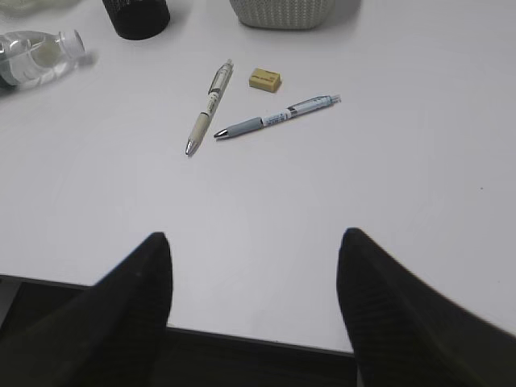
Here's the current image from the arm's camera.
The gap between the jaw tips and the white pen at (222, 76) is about 0.374 m.
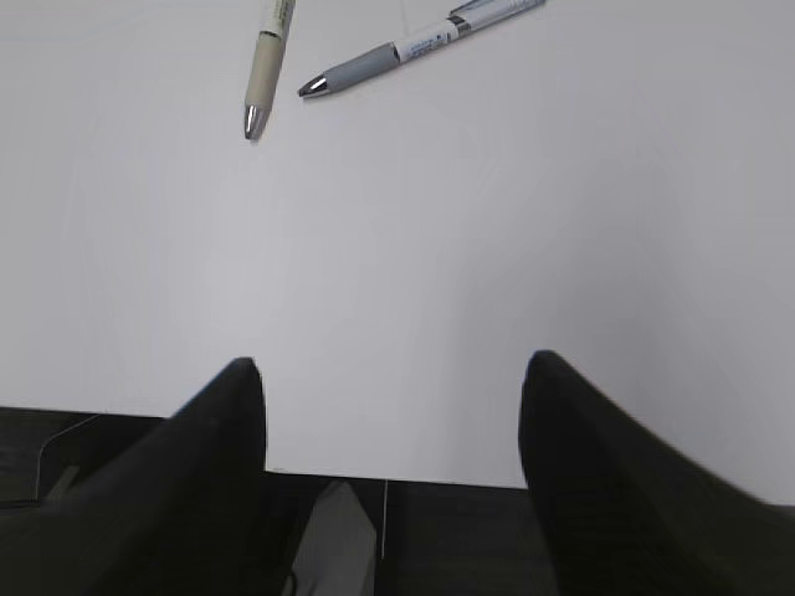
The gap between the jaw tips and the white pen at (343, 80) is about 0.225 m.
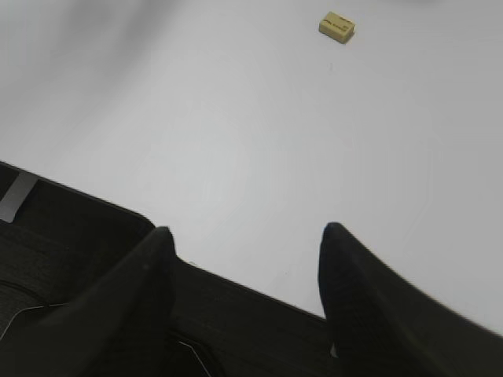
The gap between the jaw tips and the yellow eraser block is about 0.338 m.
